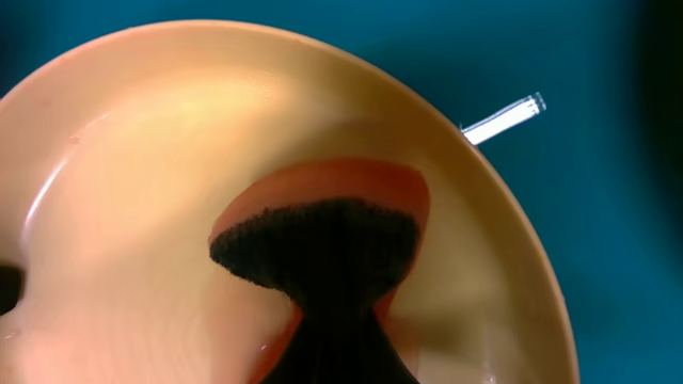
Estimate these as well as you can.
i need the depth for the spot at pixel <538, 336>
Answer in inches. The depth is 3.6 inches.
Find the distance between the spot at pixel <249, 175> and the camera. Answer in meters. 0.106 meters, roughly.
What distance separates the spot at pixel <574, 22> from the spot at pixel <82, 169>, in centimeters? Roughly 15.1 centimeters in a straight line.
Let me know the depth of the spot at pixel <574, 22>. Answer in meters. Roughly 0.089 meters from the viewpoint.
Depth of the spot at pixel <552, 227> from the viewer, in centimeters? Depth: 9.4 centimeters.
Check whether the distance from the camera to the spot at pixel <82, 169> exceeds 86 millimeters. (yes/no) Yes
